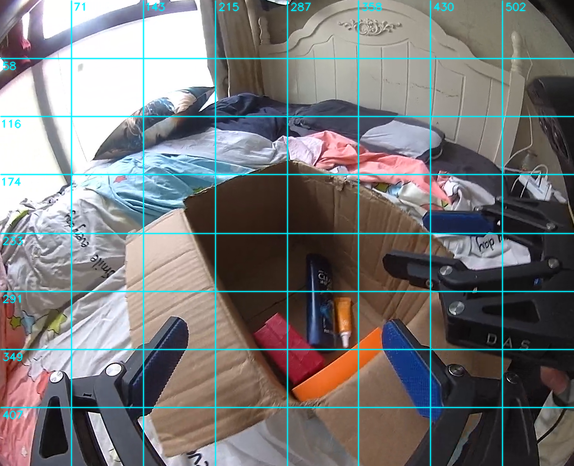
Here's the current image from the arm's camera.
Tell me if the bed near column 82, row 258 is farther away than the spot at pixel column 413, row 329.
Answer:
Yes.
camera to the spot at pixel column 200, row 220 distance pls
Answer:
The depth is 281 mm.
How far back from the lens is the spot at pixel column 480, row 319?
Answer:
Its depth is about 64 mm.
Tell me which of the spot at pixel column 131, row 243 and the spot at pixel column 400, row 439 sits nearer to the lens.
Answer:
The spot at pixel column 400, row 439 is closest.
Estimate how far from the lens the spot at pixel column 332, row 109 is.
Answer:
It's roughly 918 mm from the lens.
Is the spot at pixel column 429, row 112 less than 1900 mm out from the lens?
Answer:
Yes.
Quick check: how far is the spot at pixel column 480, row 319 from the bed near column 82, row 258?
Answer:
Roughly 562 mm in a straight line.
